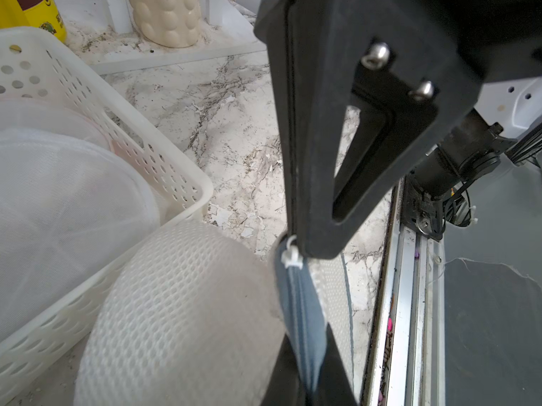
The displacement from the fingertips to the plant pot at (165,6) in the end-effector frame is 20cm left, 16cm up and 36cm forward.
The in-plane displacement between the gripper axis and the white perforated basket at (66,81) amounts to 26cm left and 8cm up.
The forward distance from the fingertips along the gripper's axis to the white perforated basket is 22cm.
